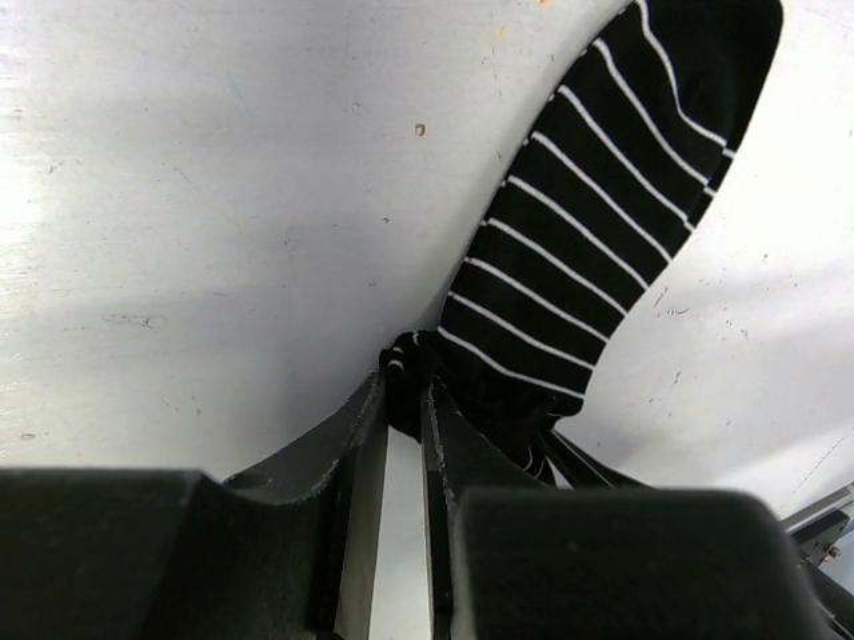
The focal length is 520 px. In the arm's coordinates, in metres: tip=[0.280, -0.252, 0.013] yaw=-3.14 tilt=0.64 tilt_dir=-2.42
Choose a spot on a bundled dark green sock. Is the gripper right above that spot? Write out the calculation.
Bundled dark green sock: pixel (618, 170)
Where the gripper would land: (403, 384)
Gap right in the picture ~ 0.069 m
Gap up in the picture ~ 0.055 m
Picture right, in the arm's axes = (cos(yaw), sin(yaw)) = (cos(-3.14), sin(-3.14)) = (-1.000, -0.002)
Picture up, in the arm's axes = (-sin(yaw), cos(yaw)) = (0.002, -1.000)
Move = gap right * picture right + gap up * picture up = 0.069 * (-1.000, -0.002) + 0.055 * (0.002, -1.000) = (-0.069, -0.055) m
New position = tip + move = (0.280, -0.252) + (-0.069, -0.055) = (0.211, -0.307) m
Distance to move = sqrt((-0.069)**2 + (-0.055)**2) = 0.088 m
Lined up (within 0.02 m)? 0.088 >= 0.02, so no
